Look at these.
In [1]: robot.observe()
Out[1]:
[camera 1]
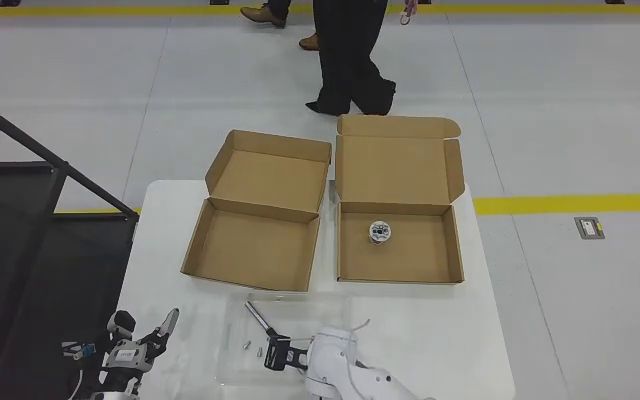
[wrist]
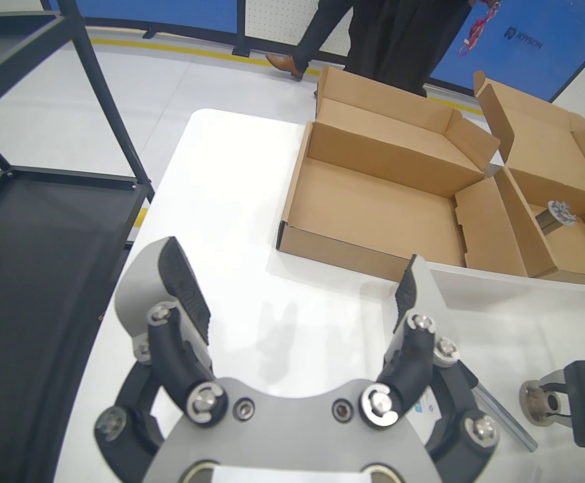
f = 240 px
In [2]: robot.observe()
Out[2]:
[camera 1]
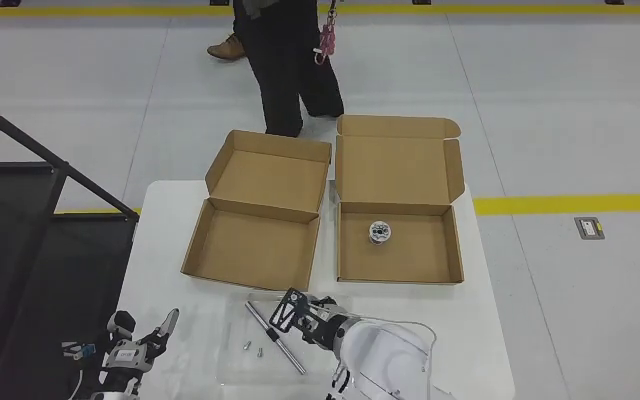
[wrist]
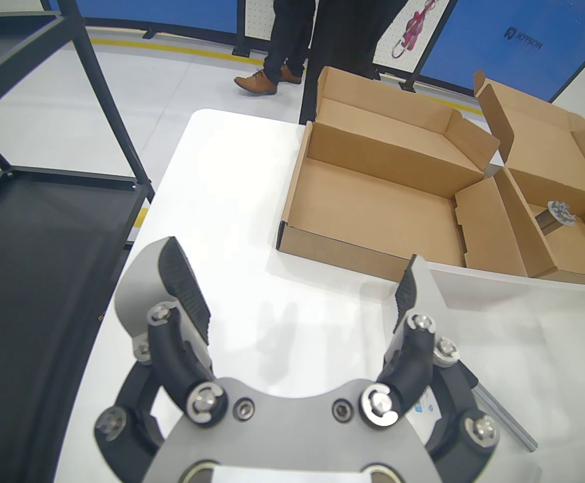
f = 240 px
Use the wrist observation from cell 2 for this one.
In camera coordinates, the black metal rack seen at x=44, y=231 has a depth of 46.2 centimetres.
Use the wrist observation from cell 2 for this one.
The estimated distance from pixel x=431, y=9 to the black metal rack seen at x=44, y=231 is 239.2 centimetres.
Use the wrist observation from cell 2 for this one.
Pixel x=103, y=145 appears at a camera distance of 109.1 centimetres.
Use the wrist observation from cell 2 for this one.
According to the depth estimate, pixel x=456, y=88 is 192.2 centimetres from the camera.
